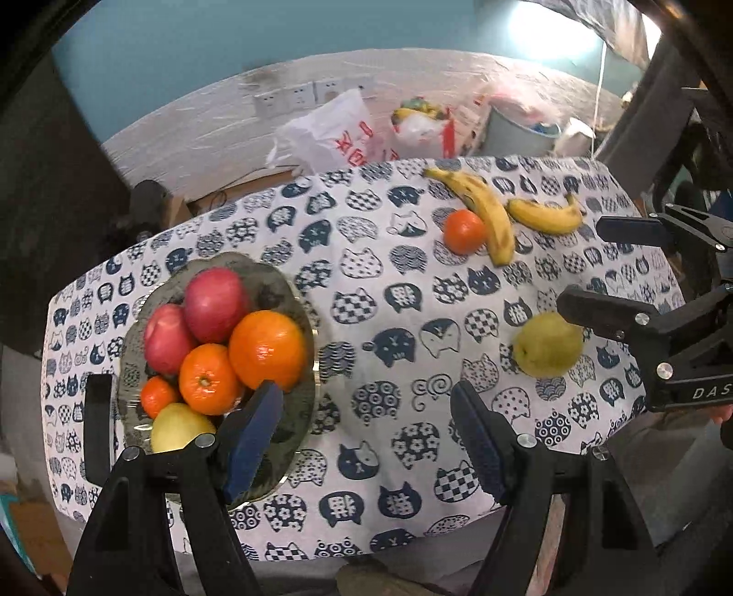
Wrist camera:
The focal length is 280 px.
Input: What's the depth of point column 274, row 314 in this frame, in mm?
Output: 219 millimetres
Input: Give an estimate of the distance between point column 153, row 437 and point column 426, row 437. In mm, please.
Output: 243 millimetres
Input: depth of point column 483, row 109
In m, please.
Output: 0.633 metres
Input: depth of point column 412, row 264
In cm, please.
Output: 28.9 centimetres
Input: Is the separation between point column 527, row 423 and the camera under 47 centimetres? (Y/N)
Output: Y
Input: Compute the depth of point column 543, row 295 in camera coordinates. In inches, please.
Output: 11.2 inches
